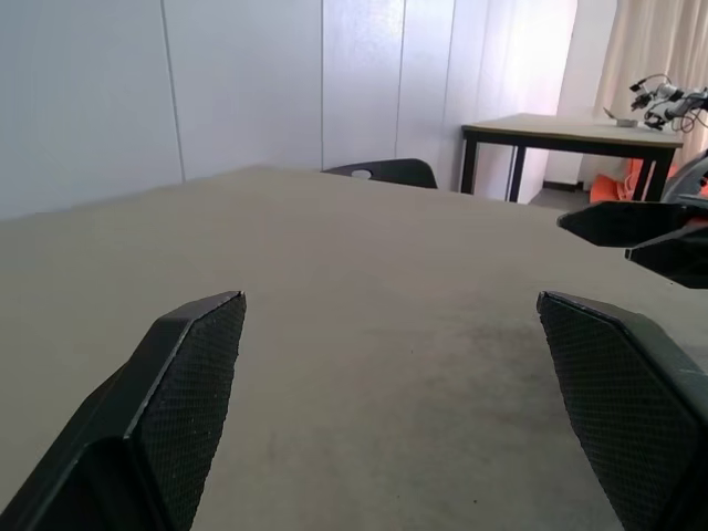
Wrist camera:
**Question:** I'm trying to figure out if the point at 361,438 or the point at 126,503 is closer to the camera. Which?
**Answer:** Pretty sure it's the point at 126,503.

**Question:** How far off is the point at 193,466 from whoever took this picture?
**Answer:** Estimated at 2.9 in.

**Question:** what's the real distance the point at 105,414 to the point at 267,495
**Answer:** ~6.0 in

